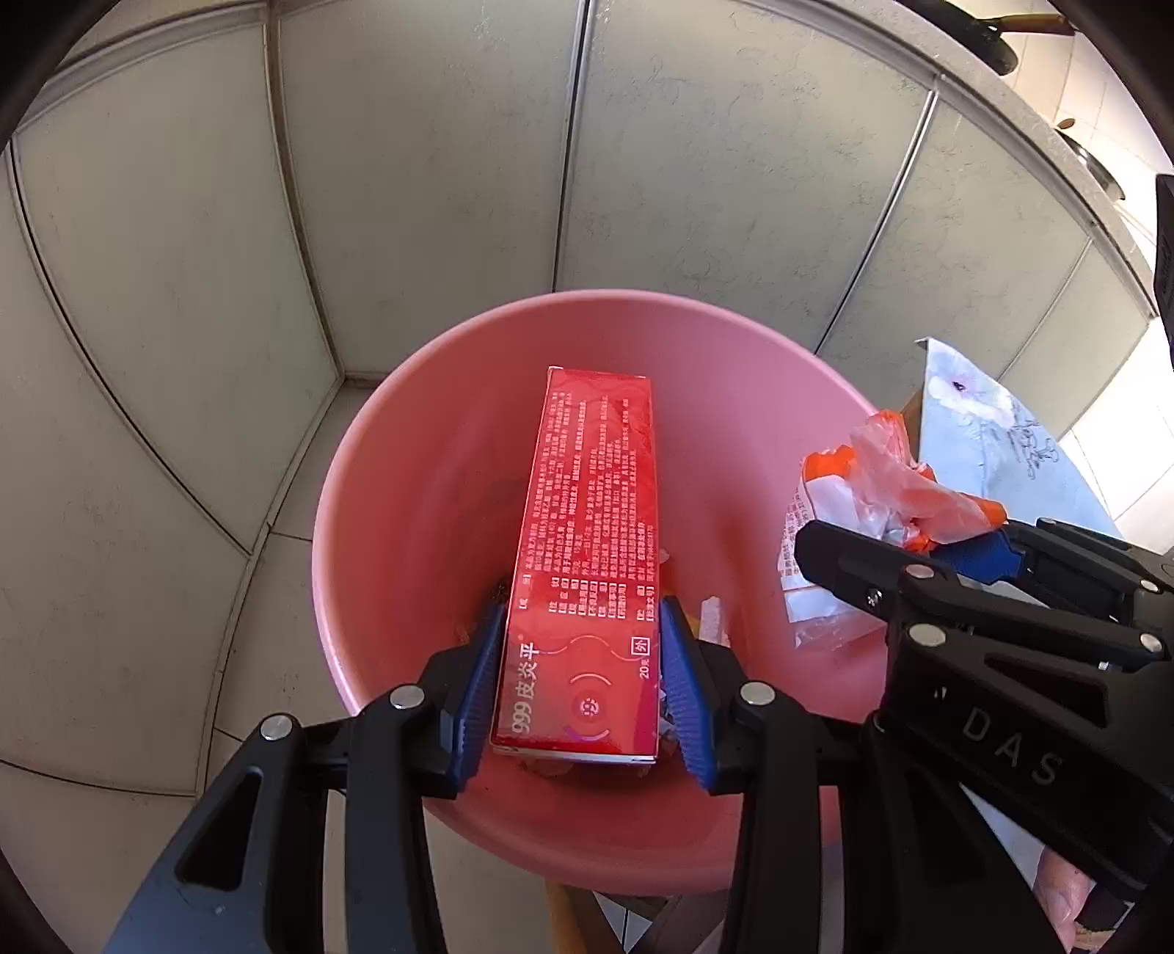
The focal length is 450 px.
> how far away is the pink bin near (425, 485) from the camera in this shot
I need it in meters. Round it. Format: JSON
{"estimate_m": 0.18}
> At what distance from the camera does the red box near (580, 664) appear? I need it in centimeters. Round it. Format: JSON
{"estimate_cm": 11}
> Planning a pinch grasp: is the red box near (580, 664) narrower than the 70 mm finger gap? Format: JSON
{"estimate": true}
